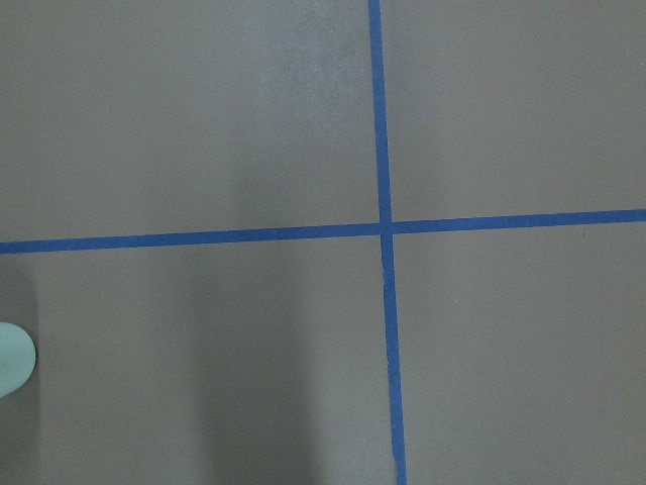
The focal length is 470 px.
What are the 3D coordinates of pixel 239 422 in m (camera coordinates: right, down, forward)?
(-0.069, 0.149, 0.383)

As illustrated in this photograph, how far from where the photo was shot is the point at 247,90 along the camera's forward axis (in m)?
0.405

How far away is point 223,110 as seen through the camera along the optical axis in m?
0.404

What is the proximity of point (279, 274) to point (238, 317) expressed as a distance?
0.049m

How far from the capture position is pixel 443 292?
0.391 meters

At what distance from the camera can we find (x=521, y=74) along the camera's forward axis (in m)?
0.405

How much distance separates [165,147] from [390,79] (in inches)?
8.01

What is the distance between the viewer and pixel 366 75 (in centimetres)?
40.6

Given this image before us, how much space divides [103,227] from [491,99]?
351 millimetres

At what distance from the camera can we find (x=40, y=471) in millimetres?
379

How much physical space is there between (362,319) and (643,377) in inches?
9.29

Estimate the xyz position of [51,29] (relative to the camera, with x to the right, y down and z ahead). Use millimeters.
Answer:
(-240, -187, 410)

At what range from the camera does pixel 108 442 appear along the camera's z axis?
0.381m

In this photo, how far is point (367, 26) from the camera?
0.409 m

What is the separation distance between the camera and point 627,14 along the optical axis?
40.8cm

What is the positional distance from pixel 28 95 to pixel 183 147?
0.473 ft

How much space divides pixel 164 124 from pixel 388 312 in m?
0.251

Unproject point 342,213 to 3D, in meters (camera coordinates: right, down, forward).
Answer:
(0.017, -0.023, 0.397)
